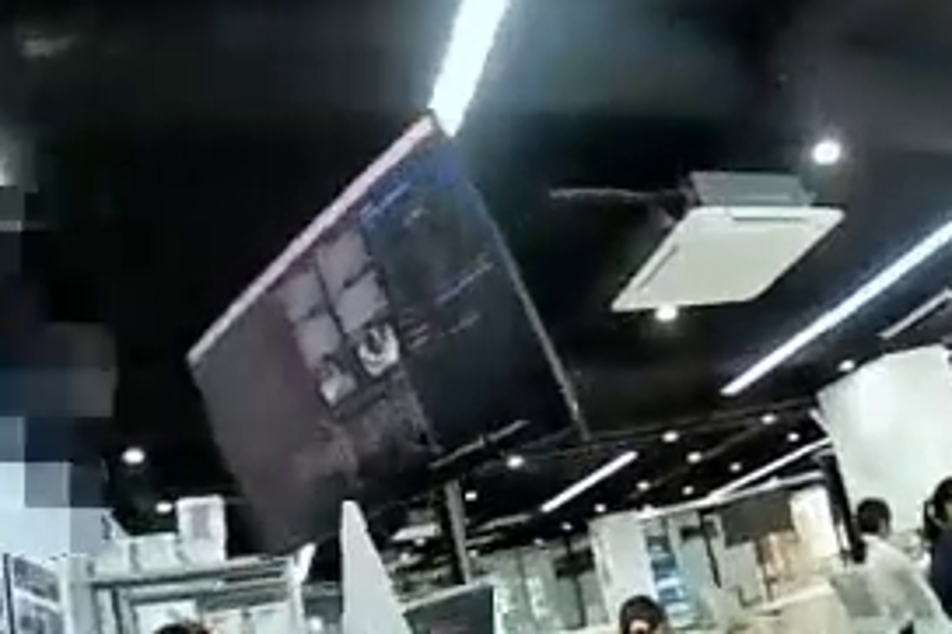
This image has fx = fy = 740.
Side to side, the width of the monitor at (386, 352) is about 34.0 cm.
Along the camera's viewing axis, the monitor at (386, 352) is 82.4 cm out.
